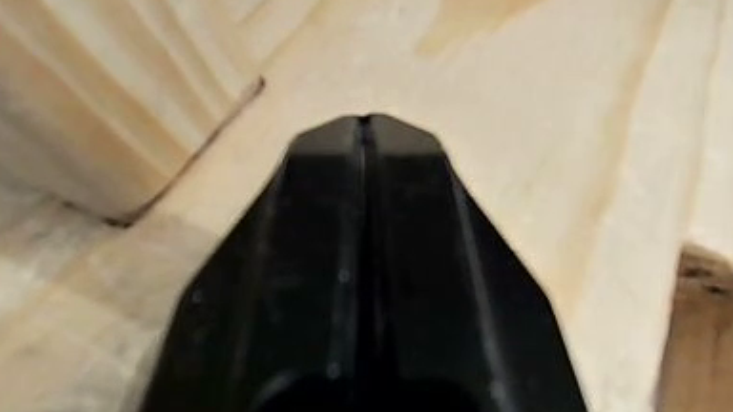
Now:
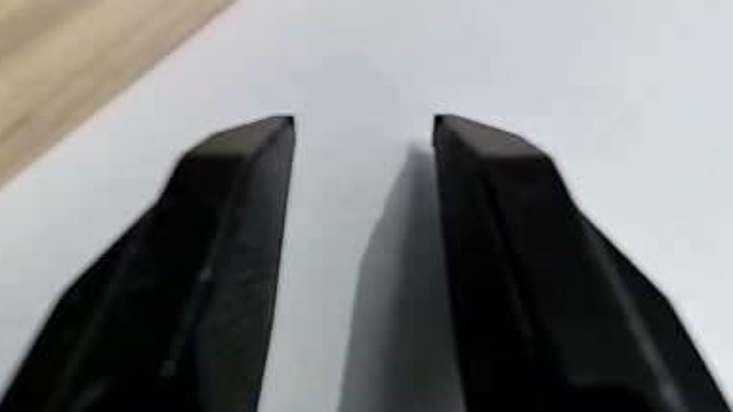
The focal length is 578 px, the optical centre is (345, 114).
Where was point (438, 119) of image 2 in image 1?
out of view
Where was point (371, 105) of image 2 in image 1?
out of view
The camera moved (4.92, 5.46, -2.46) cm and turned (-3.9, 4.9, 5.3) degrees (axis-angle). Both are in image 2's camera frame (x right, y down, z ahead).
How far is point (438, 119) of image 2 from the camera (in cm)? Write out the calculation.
Same point in image 1: out of view, so can't triangulate
Estimated depth ≈ 9.7 cm
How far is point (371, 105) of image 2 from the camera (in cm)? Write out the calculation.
Same point in image 1: out of view, so can't triangulate
Estimated depth ≈ 10.7 cm
